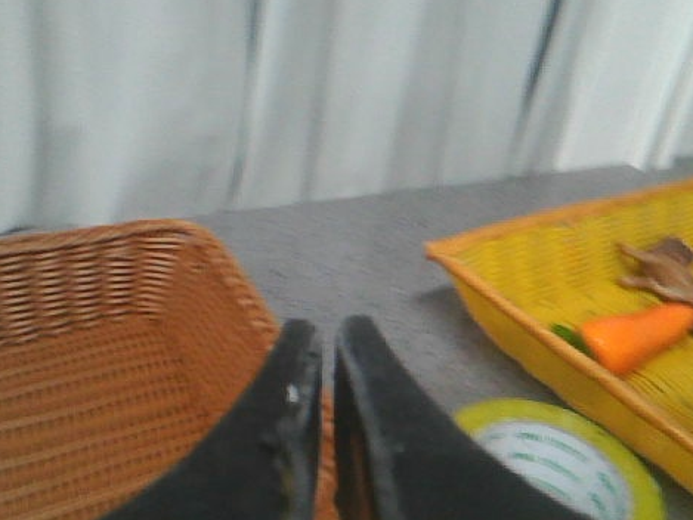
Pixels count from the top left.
Q1. What distance separates pixel (625, 167) from the camera?
[1] 91.4cm
[2] 45.1cm
A1. [1] 91.4cm

Q2. What distance separates pixel (451, 62) from the camera?
[1] 70.1cm
[2] 39.4cm
[3] 124.8cm
[4] 22.1cm
A2. [1] 70.1cm

Q3. What distance separates pixel (352, 432) from the camera?
[1] 4.9cm
[2] 8.7cm
[3] 27.6cm
[4] 15.5cm
A3. [2] 8.7cm

Q4. What distance separates pixel (178, 107) from the camera?
[1] 94.1cm
[2] 55.8cm
A4. [2] 55.8cm

Q5. What distance separates pixel (350, 467) from the camera?
[1] 8.8cm
[2] 31.4cm
[3] 16.6cm
[4] 4.7cm
A5. [1] 8.8cm

Q6. What distance separates pixel (572, 157) from the camera?
[1] 87.6cm
[2] 40.8cm
[3] 188.1cm
[4] 19.0cm
A6. [1] 87.6cm

